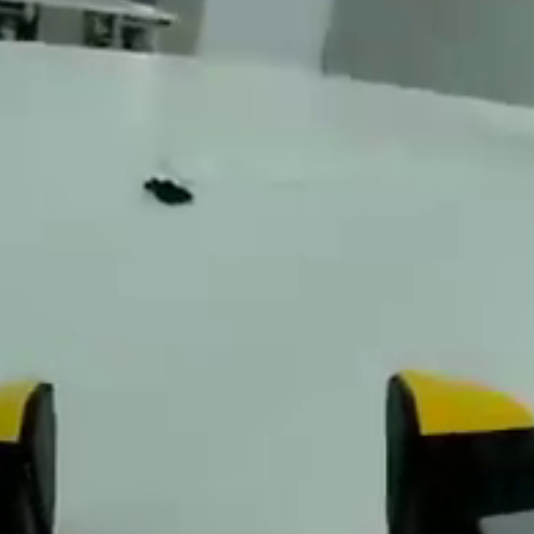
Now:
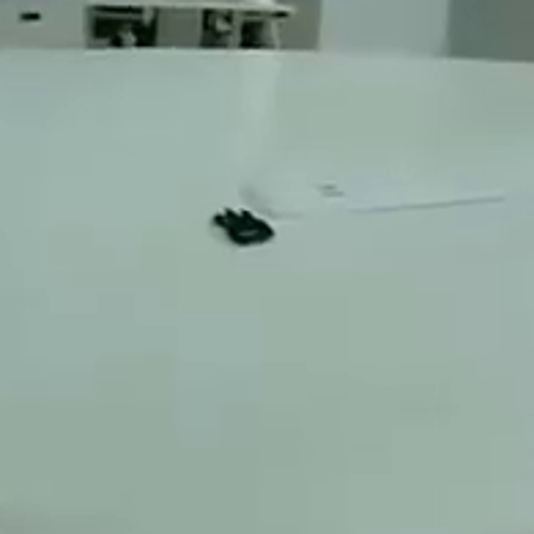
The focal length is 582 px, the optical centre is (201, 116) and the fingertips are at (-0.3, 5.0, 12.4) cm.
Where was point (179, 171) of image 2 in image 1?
[95, 158]
